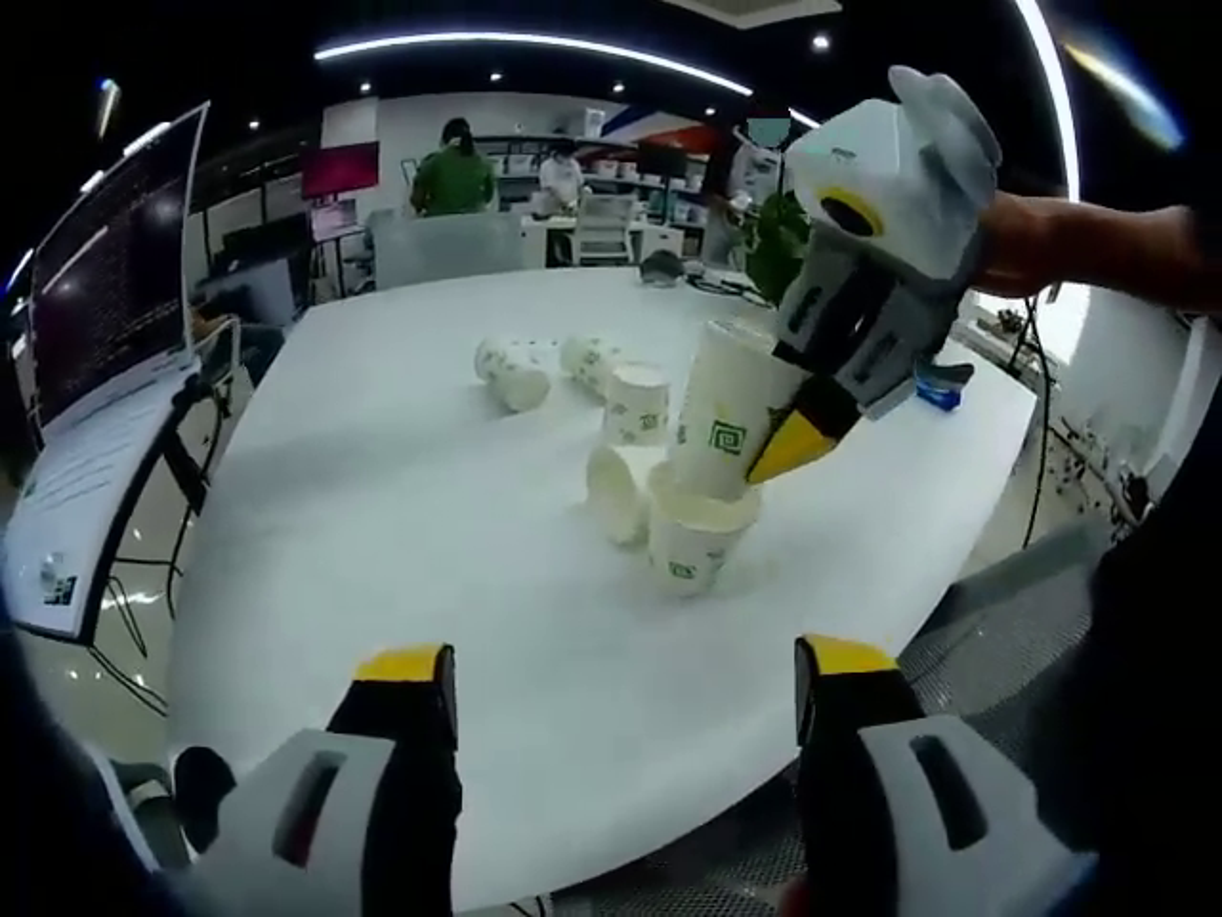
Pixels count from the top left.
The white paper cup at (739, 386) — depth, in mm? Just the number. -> 183
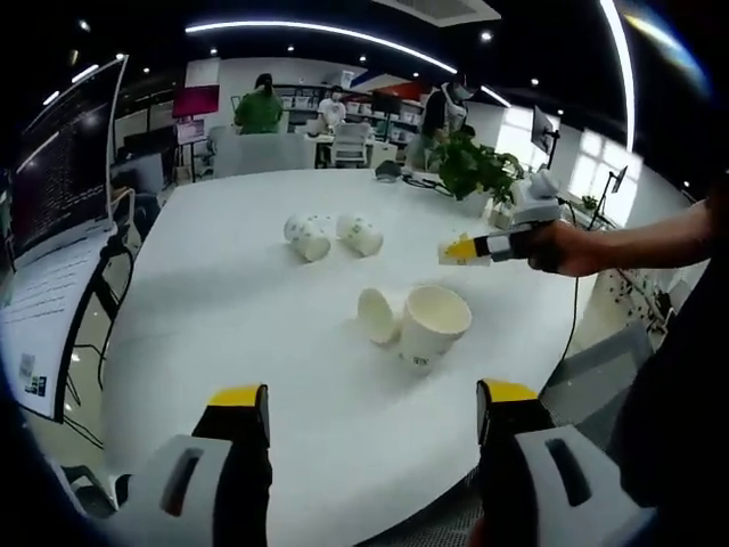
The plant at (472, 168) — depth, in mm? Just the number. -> 710
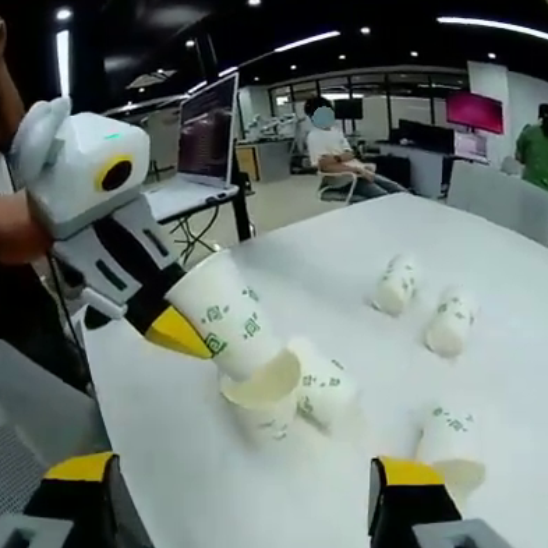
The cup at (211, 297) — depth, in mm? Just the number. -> 189
